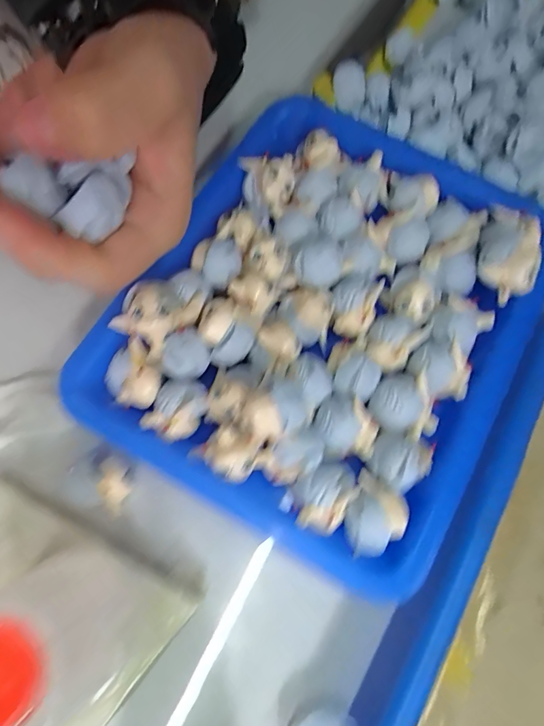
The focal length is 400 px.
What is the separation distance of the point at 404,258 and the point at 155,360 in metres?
0.136

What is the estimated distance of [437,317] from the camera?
0.200m

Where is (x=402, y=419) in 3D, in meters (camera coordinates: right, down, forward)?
(0.058, 0.026, 0.181)

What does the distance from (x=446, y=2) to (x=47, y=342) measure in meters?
0.348

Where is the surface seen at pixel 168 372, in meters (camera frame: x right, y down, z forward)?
(-0.047, 0.005, 0.181)

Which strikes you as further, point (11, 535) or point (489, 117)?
point (489, 117)

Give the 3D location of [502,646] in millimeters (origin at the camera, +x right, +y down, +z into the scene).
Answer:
(98, 121, 165)

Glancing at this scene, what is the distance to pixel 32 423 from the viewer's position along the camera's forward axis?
7.20 inches

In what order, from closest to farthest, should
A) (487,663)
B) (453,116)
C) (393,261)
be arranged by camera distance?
(487,663)
(393,261)
(453,116)

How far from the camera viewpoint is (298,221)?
0.708ft

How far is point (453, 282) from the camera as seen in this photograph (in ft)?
0.684

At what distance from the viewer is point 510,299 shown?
203mm

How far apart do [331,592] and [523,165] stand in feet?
0.806

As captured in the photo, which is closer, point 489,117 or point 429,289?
point 429,289

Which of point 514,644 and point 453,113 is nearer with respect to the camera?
point 514,644

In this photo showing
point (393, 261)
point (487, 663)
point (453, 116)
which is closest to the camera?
point (487, 663)

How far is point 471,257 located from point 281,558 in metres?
0.171

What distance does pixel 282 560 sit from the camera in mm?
171

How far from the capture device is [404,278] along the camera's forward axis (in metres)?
0.212

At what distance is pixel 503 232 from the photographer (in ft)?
0.704

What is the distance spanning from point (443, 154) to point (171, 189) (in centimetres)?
16.5

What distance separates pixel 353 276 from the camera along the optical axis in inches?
8.07

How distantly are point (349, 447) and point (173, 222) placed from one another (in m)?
0.117
